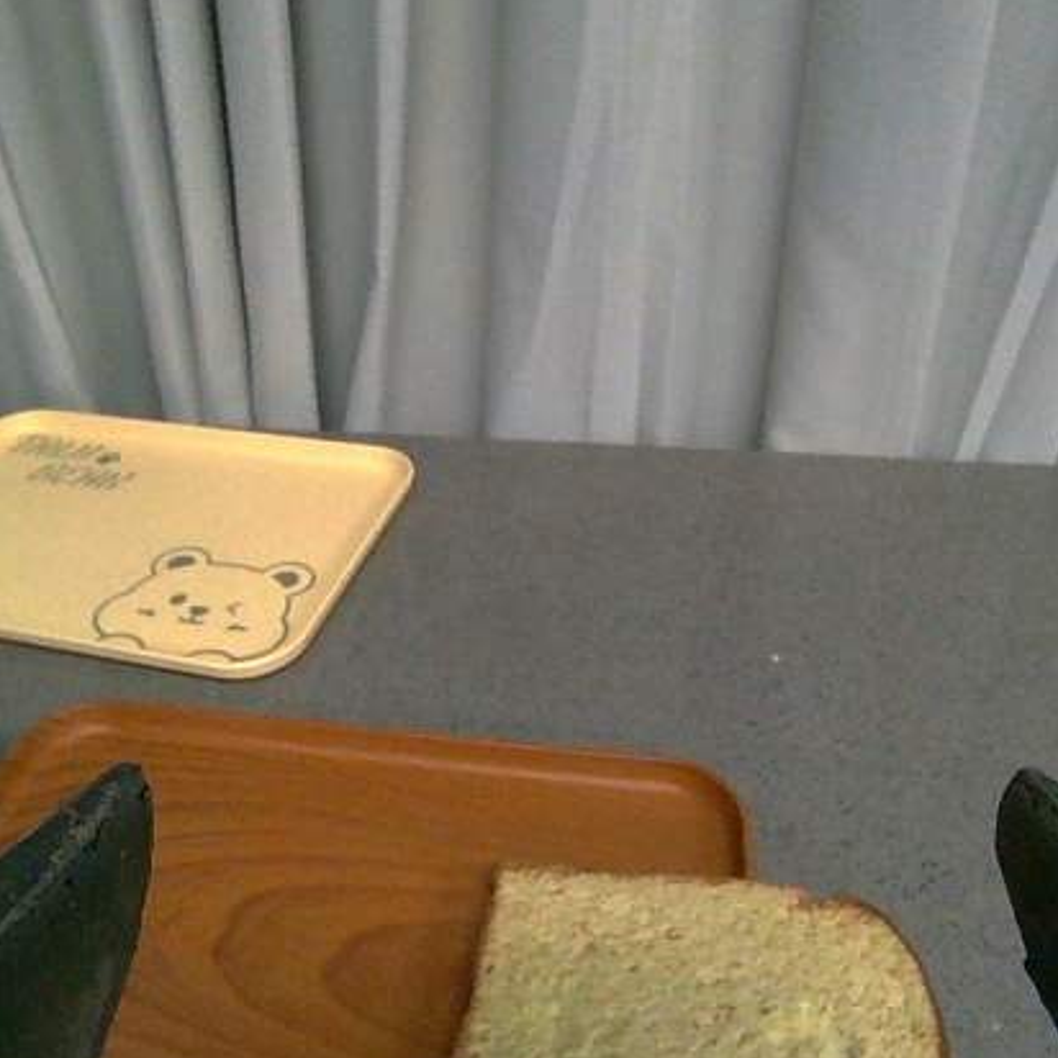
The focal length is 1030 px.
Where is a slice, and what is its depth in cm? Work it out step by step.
Location: (697, 1020)
Opposite edges: (463, 1020), (941, 1020)
Size in the image = 941 - 463 = 478 px
Real size ~ 14.6 cm
Depth = focal length * real size / size in the image = 1030 * 14.6 / 478 = 31.5 cm
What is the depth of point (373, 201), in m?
0.617
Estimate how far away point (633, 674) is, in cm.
49.3
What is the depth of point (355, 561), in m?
0.562
